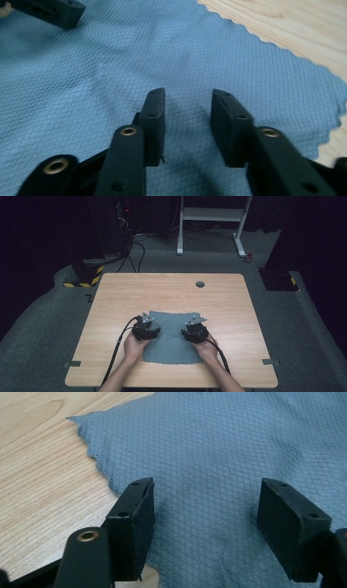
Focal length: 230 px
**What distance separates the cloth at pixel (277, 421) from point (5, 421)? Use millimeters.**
169 millimeters.

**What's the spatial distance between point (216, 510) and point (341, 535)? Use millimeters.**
57 millimeters.

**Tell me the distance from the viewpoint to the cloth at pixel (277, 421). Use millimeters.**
134 millimeters.

